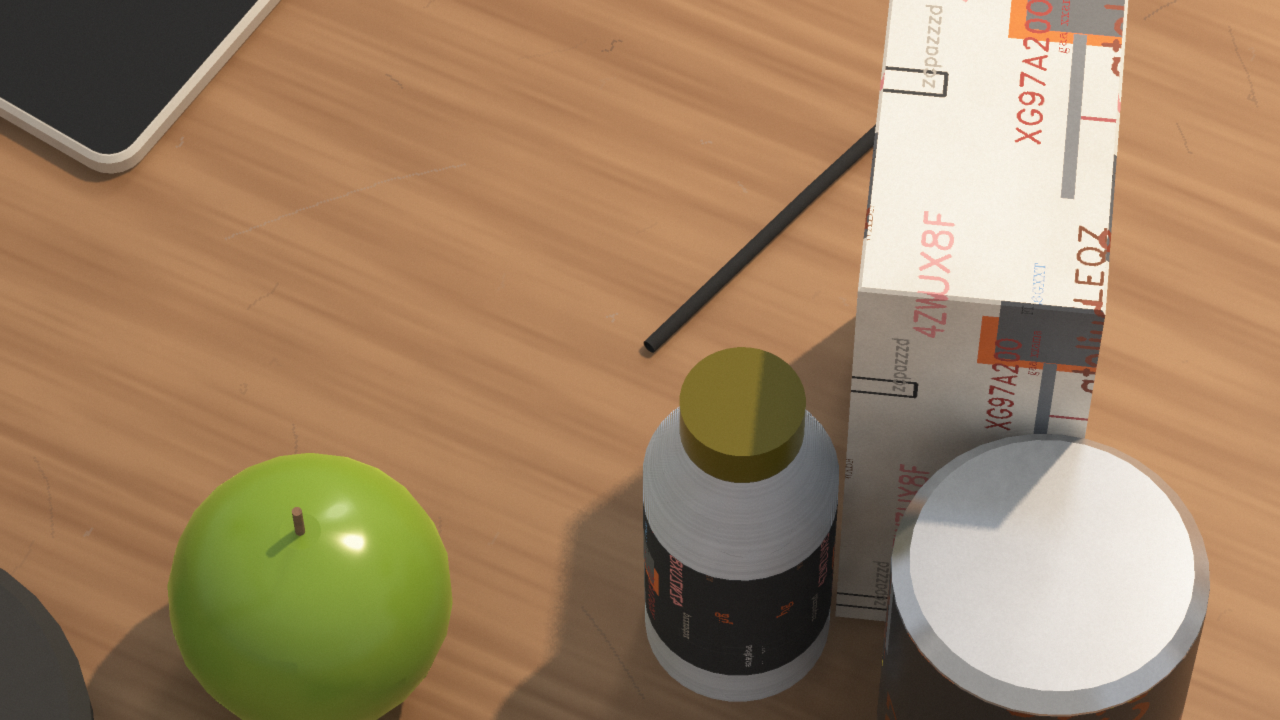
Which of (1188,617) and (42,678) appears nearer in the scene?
(1188,617)

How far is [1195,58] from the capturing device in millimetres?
1161

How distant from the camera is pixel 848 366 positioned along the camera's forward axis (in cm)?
111.0

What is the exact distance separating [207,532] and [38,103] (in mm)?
182

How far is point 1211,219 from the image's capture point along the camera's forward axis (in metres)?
1.133

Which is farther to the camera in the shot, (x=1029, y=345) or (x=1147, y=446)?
(x=1147, y=446)

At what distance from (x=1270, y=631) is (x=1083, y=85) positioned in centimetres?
18.2

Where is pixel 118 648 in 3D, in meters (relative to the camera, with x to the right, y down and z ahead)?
(-0.135, 0.075, 1.068)

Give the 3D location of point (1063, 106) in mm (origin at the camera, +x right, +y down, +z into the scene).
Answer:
(99, -59, 958)

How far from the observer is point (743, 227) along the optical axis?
1133 mm

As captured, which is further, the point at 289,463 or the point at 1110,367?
the point at 1110,367

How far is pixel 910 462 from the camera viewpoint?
39.25 inches

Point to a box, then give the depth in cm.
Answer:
(977, 250), 93.8 cm

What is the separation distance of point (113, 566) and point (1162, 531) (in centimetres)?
28.8

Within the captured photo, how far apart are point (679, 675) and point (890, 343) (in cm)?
14.5

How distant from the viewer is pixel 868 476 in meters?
1.005

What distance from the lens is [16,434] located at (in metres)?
1.102

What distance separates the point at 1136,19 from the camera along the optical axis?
116.8cm
